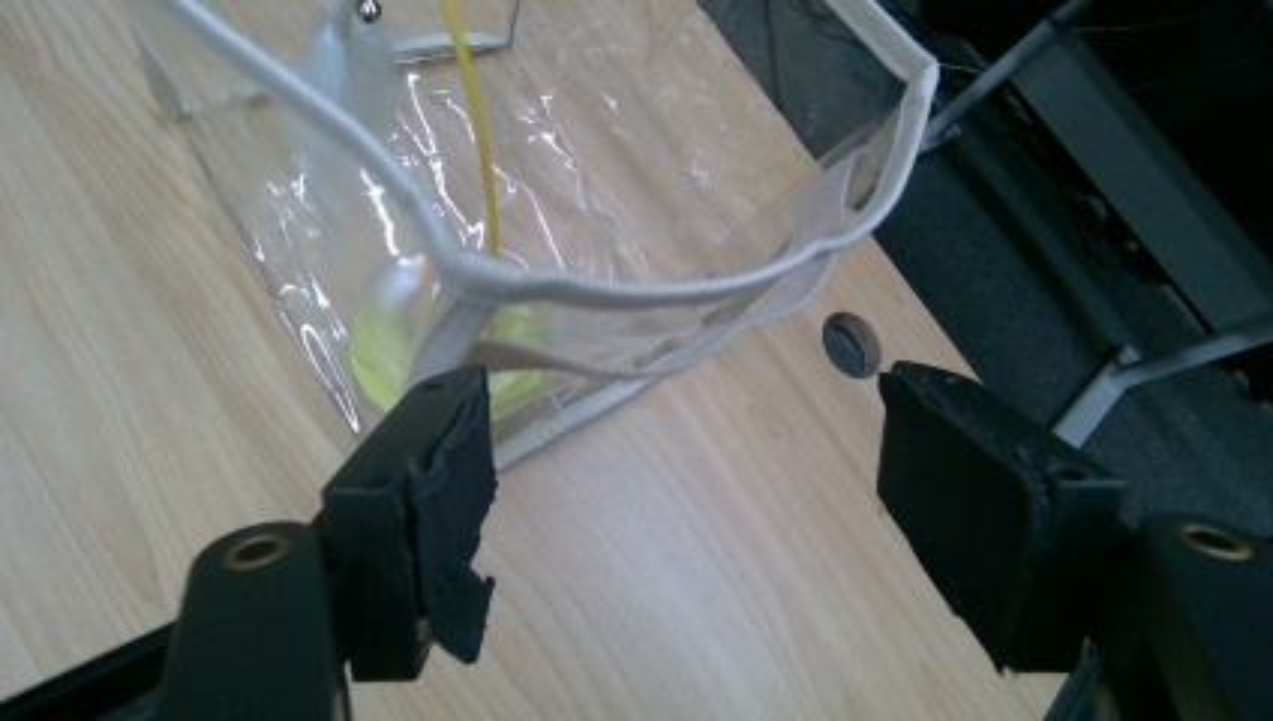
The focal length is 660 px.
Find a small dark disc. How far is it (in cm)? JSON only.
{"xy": [851, 343], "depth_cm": 44.9}
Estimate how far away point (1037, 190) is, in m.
1.807
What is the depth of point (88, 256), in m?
0.291
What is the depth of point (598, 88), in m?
0.441
